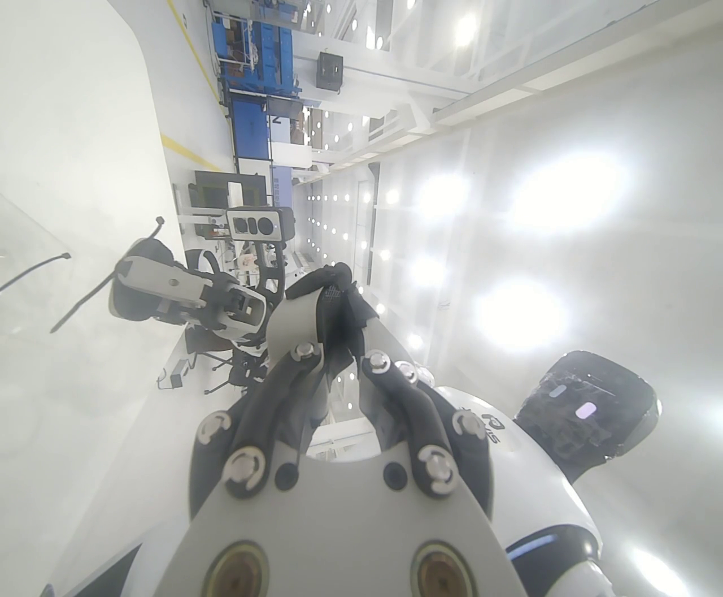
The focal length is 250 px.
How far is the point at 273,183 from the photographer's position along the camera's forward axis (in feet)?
18.732

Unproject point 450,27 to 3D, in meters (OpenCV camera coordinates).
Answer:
(1.621, -4.229, 3.976)

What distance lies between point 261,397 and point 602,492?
4.274m

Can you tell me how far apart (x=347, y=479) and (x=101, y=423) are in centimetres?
41.8

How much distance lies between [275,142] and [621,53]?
5316mm

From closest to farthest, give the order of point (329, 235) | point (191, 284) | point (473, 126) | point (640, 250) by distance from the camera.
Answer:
point (191, 284)
point (640, 250)
point (473, 126)
point (329, 235)

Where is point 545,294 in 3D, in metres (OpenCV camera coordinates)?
(2.492, -0.027, 3.170)

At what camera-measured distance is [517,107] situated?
134.80 inches

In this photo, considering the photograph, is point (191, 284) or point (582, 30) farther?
point (582, 30)

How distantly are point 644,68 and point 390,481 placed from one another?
4380 mm

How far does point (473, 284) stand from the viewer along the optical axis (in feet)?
13.101

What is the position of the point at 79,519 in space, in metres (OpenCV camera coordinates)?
(-0.288, 0.240, 0.271)

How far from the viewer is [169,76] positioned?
2457 mm

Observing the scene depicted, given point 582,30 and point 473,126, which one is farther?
point 473,126

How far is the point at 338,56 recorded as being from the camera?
416.2 cm

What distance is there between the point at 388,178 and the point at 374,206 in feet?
2.376

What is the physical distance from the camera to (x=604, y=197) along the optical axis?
271.4cm

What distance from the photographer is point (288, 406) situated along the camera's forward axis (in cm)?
7.9

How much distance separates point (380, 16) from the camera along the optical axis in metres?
4.188

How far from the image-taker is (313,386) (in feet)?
0.291

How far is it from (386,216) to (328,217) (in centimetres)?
156.2

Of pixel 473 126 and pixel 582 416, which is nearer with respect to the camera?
pixel 582 416

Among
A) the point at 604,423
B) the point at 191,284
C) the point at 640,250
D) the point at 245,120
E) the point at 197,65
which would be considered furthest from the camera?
the point at 245,120
